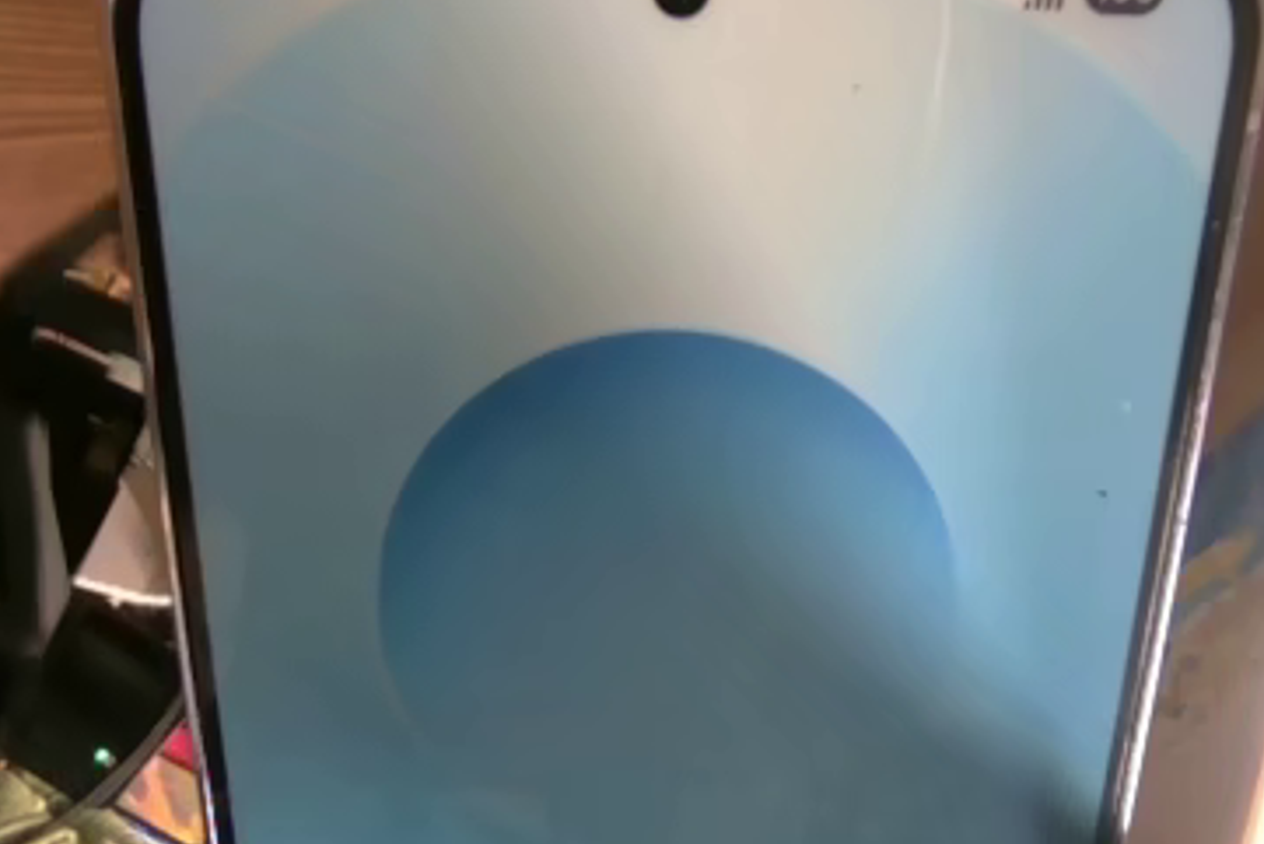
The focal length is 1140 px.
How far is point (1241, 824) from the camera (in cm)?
209.6
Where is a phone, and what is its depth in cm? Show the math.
Location: (681, 204)
Edges: (169, 513), (1178, 513)
Apparent size = 1178 − 169 = 1009 px
Physical size ≈ 7.2 cm
Depth = focal length × physical size ÷ apparent size = 1140 × 7.2 ÷ 1009 = 8.1 cm
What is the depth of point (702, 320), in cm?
7.7
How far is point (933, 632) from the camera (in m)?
0.083
